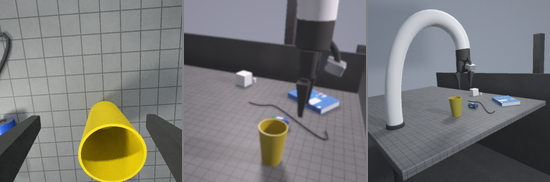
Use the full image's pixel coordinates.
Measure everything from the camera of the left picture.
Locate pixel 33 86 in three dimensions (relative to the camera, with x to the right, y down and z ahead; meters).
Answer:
(-0.094, -0.007, 0.270)

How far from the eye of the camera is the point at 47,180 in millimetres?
318

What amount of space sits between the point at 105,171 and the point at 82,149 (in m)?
0.041

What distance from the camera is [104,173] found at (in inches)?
7.82

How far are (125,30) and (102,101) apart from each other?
11.5 centimetres

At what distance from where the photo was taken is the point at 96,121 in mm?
191

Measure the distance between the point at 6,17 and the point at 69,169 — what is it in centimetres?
27.7

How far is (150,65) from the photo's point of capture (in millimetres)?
261

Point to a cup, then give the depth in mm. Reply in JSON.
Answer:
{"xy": [111, 145], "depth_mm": 245}

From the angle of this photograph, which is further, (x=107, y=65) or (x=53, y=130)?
(x=53, y=130)

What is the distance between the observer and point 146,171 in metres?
0.313

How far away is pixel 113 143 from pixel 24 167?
18.3 cm

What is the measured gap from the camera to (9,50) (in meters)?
0.255

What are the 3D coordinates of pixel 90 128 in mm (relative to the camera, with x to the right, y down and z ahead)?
(-1, 41, 182)

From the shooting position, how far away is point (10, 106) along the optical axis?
278 mm

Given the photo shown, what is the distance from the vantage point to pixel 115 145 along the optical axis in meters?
0.243
